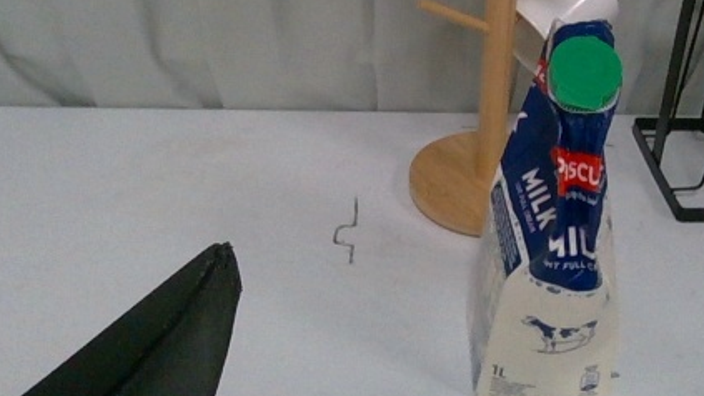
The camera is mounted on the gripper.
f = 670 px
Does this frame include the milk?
yes
